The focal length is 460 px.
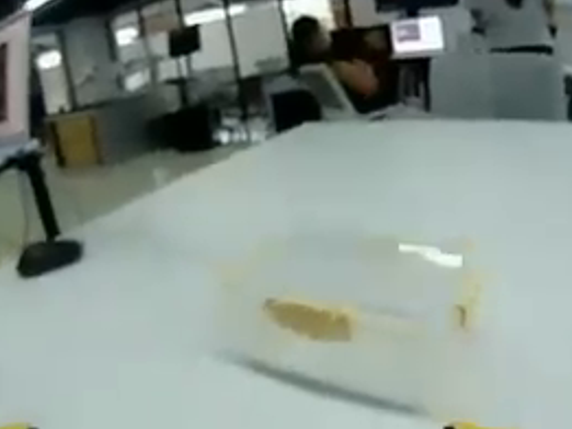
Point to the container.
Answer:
(367, 309)

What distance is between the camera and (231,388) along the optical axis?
12.57 inches

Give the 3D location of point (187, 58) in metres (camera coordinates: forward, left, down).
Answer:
(5.067, 1.114, -1.818)

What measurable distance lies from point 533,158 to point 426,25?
2685mm

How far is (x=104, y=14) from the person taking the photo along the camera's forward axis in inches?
202.17

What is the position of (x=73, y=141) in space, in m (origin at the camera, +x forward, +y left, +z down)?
(4.698, 2.330, -0.818)

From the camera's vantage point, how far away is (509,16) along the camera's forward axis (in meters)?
2.217

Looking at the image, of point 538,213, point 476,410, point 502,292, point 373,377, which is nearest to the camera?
point 476,410

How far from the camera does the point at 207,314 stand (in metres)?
0.425

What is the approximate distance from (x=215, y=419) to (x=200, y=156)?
4.385m

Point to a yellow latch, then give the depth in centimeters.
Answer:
[307, 320], 29.0 centimeters

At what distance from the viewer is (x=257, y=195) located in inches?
29.70

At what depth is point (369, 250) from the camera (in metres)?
0.508

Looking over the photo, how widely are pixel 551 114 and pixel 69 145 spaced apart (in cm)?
475.3

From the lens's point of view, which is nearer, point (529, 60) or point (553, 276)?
point (553, 276)

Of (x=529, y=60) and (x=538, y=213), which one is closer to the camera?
(x=538, y=213)

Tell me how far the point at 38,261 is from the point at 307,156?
0.598 metres

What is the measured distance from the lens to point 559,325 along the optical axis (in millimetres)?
323

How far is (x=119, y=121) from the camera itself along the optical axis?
480.1 cm
